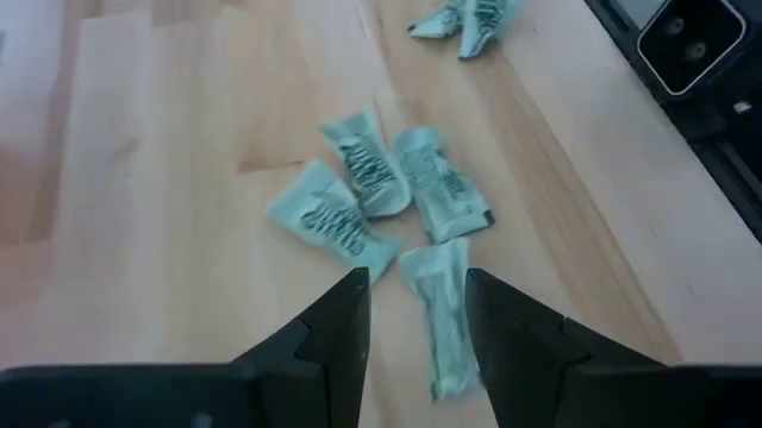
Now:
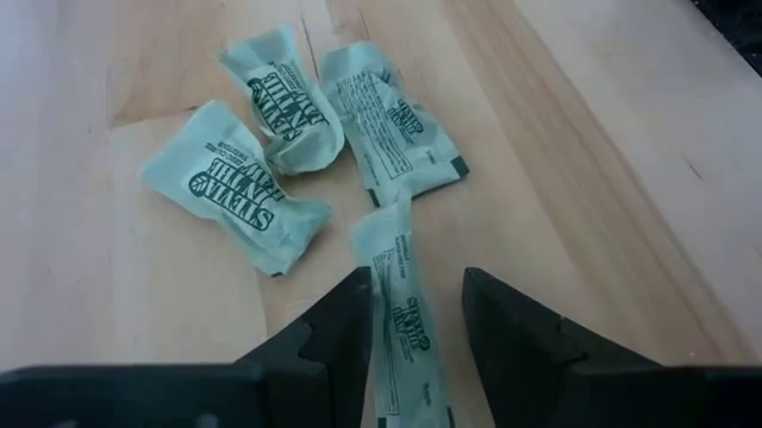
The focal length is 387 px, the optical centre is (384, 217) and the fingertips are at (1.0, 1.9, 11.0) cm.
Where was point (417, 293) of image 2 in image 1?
[461, 304]
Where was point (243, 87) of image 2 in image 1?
[337, 151]
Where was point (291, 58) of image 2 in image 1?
[371, 132]
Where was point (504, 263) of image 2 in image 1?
[517, 285]
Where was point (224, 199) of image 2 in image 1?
[329, 232]
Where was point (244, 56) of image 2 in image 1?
[338, 128]
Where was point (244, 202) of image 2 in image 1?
[344, 236]
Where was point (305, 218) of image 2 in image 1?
[384, 248]
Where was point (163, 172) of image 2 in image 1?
[284, 211]
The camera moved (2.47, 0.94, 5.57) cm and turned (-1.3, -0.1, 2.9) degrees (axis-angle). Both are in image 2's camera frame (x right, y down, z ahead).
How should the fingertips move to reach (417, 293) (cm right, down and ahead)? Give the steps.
In image 1: (461, 304)
Lens distortion: small
With the camera's turn undone = (461, 304) rotated by (1.3, 0.1, -2.9) degrees = (465, 291)
Disparity in x = 465 - 417 = 48 px
Pixels from centre = 465 - 384 = 81 px
Depth = (focal length * move right - pixels from centre * move ahead) / disparity = (387 * 2.47 - 81 * 5.57) / 48 = (955.89 - 451.17) / 48 = 504.72 / 48 = 10.5 cm
Right of the camera = (x - centre x) * depth / focal length = (417 - 384) * 10.5 / 387 = 0.9 cm
Down from the camera = (y - centre y) * depth / focal length = (293 - 217) * 10.5 / 387 = 2.1 cm
From the fingertips = (right, down, depth) - fingertips = (0.9, 2.1, 10.5) - (1.0, 1.9, 11.0) = (-0.1, 0.2, -0.5) cm
Between the fingers? yes
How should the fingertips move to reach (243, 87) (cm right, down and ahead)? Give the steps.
In image 1: (337, 151)
Lens distortion: small
With the camera's turn undone = (337, 151) rotated by (1.3, 0.1, -2.9) degrees = (334, 144)
Disparity in x = 334 - 243 = 91 px
Pixels from centre = 334 - 384 = -50 px
Depth = (focal length * move right - pixels from centre * move ahead) / disparity = (387 * 2.47 - (-50) * 5.57) / 91 = (955.89 - (-278.5)) / 91 = 1234.39 / 91 = 13.6 cm
Right of the camera = (x - centre x) * depth / focal length = (243 - 384) * 13.6 / 387 = -5.0 cm
Down from the camera = (y - centre y) * depth / focal length = (87 - 217) * 13.6 / 387 = -4.6 cm
From the fingertips = (right, down, depth) - fingertips = (-5.0, -4.6, 13.6) - (1.0, 1.9, 11.0) = (-6.0, -6.5, 2.6) cm
Between the fingers? no
